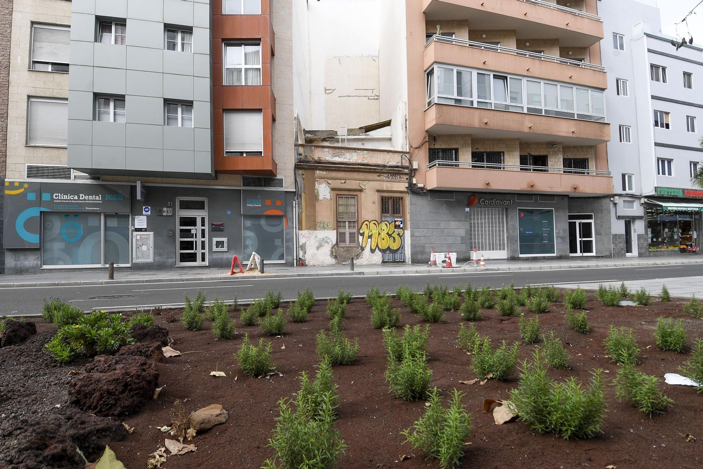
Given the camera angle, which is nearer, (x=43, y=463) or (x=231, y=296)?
(x=43, y=463)

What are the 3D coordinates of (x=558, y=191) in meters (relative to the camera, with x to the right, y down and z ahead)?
(12.17, -2.51, 24.03)

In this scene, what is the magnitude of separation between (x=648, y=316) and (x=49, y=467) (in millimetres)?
6748

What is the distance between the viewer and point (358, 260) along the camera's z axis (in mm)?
21297

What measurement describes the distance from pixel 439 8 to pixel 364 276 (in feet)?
53.3

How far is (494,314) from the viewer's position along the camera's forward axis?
6.60 meters

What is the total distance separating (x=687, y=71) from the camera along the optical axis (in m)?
30.2

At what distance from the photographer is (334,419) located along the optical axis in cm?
268

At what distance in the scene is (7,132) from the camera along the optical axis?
17.7m

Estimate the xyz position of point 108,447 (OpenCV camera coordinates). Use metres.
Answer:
(-1.35, 1.19, 2.28)

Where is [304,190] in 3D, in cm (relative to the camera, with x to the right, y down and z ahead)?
(-243, -225, 2097)

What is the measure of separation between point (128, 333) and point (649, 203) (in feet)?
107

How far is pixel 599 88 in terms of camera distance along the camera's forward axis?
82.4ft

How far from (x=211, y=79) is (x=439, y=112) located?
11.4m

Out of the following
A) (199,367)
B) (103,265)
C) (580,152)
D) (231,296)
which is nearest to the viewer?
(199,367)

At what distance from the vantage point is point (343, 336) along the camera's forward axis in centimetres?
503

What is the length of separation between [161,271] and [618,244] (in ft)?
88.8

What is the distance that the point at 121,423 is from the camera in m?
2.78

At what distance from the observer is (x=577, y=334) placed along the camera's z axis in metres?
4.79

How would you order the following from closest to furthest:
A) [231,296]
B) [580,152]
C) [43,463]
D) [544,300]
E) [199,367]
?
[43,463]
[199,367]
[544,300]
[231,296]
[580,152]

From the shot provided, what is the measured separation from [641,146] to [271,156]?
2510cm

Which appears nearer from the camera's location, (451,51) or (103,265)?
(103,265)

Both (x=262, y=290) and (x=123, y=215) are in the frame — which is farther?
(x=123, y=215)
